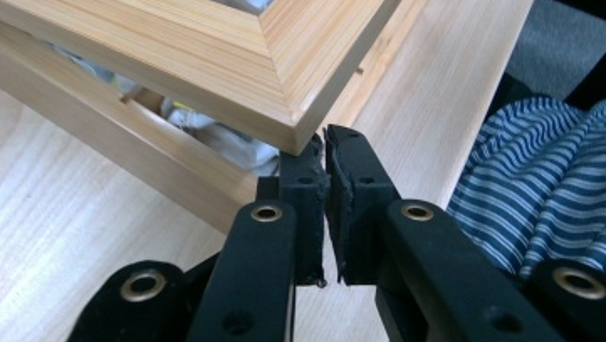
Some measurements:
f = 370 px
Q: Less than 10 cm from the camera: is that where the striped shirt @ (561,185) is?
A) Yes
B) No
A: B) No
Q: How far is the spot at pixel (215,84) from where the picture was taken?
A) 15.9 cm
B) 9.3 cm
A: B) 9.3 cm
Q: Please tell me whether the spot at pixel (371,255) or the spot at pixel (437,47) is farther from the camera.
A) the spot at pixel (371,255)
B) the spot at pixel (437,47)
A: B) the spot at pixel (437,47)
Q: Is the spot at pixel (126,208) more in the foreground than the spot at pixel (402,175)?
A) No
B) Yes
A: B) Yes
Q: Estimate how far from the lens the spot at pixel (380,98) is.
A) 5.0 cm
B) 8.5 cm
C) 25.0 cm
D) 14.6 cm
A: C) 25.0 cm
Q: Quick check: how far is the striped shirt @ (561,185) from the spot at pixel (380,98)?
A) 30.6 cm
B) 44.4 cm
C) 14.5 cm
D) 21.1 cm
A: C) 14.5 cm
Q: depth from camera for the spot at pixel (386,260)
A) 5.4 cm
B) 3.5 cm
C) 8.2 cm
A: C) 8.2 cm
